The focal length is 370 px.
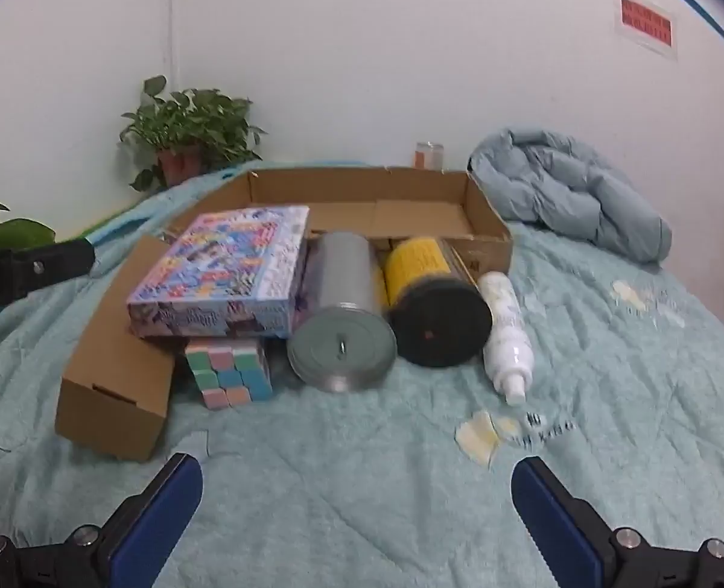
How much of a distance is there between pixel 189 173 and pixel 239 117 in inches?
8.66

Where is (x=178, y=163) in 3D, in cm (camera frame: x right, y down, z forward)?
(-50.3, -37.9, 90.0)

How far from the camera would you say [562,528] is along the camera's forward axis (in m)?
0.064

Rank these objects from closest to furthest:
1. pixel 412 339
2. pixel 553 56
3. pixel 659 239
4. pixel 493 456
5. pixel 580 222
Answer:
pixel 493 456
pixel 412 339
pixel 659 239
pixel 580 222
pixel 553 56

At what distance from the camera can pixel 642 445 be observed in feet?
0.670

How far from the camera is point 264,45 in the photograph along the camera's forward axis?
2.840 feet

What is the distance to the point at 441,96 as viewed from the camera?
0.917 metres

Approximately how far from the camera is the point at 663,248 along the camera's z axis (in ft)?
1.432

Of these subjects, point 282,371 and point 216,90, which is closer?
point 282,371

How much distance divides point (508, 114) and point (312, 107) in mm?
555

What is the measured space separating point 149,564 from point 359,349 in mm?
196

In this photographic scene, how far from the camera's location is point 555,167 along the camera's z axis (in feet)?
1.866

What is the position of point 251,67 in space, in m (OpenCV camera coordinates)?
(-0.311, -0.673, 0.902)

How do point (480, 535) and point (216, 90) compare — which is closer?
point (480, 535)

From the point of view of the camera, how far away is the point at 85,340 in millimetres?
191

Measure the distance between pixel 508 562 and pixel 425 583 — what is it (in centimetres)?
4.8

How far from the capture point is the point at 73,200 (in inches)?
27.56

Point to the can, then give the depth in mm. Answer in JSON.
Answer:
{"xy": [344, 316], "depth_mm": 232}

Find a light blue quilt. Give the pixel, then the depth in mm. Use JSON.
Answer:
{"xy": [413, 533], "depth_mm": 170}
